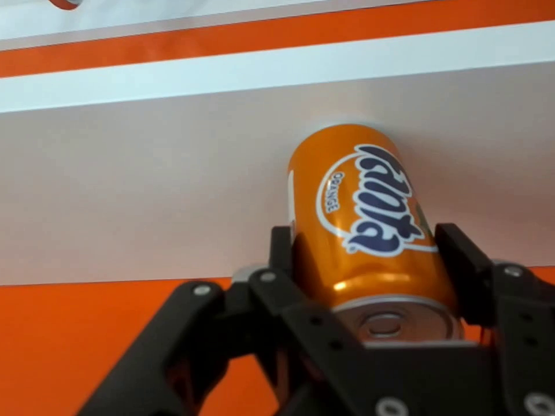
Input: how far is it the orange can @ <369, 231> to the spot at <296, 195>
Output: roughly 44mm
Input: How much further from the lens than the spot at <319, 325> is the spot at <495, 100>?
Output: roughly 92mm
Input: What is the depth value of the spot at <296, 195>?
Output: roughly 176mm
